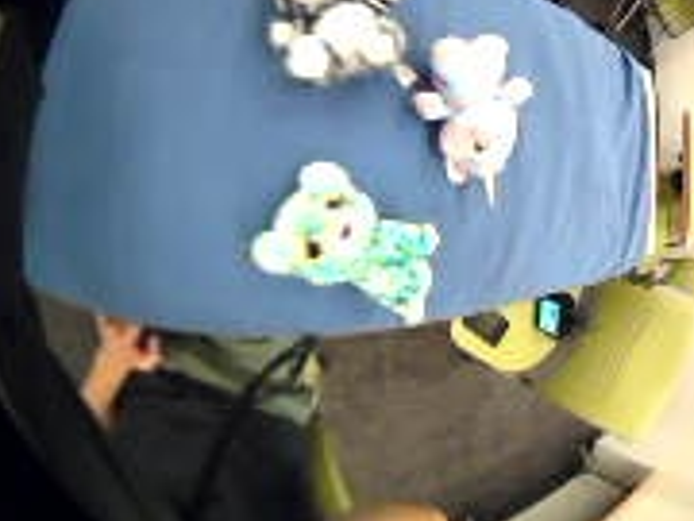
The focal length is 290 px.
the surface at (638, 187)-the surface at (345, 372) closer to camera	The surface at (638, 187).
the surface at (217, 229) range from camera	25.7 centimeters.
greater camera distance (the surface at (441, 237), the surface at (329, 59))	The surface at (441, 237).
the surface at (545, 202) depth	33.1 centimeters.
